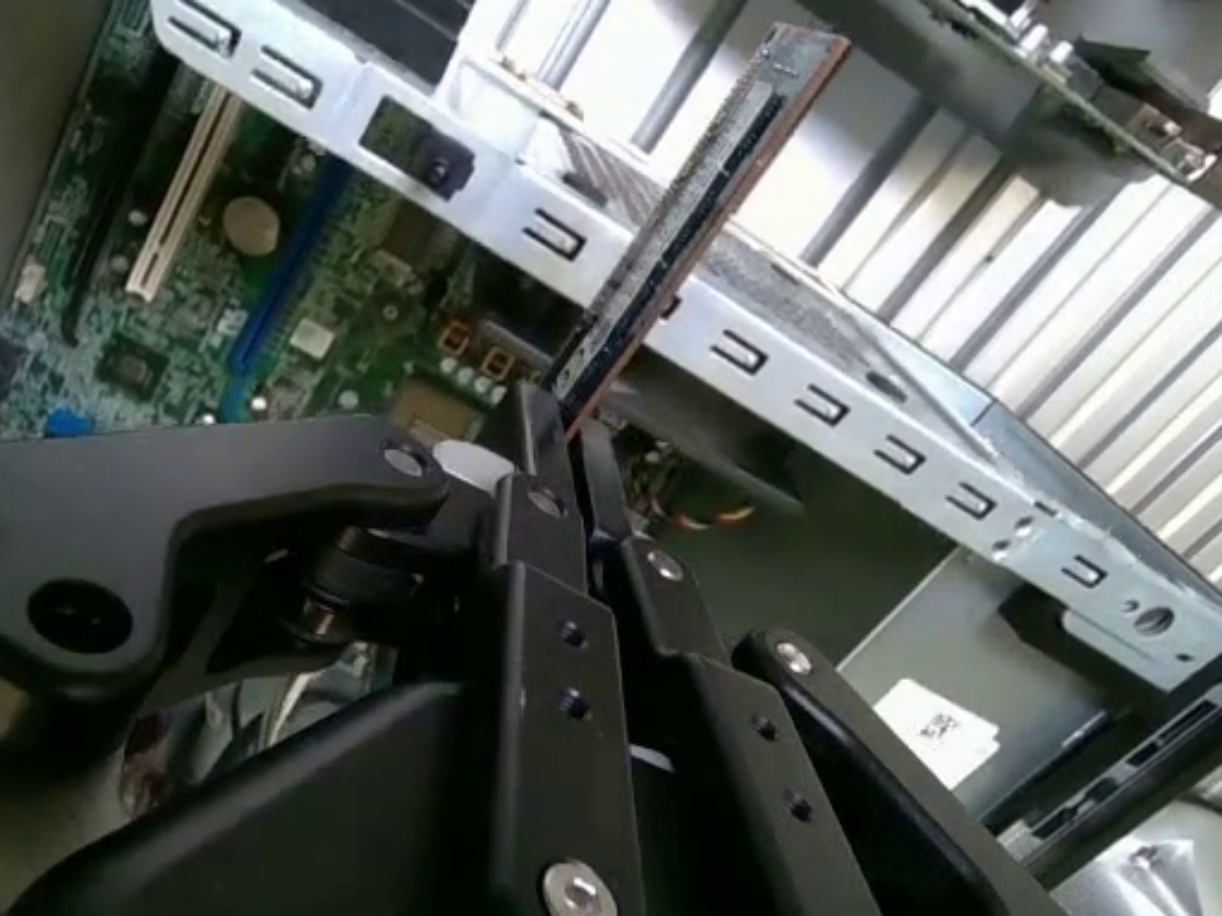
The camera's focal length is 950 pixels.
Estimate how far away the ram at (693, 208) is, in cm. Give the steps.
Real size: about 6.5 cm
Endpoints: (557, 402), (818, 30)
Size in pixels = sqrt((818 - 557)^2 + (402 - 30)^2) = 454 px
Depth = focal length * real size / size in pixels = 950 * 6.5 / 454 = 13.6 cm
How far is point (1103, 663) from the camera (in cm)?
23.4
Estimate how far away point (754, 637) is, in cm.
11.7
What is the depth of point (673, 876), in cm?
7.8
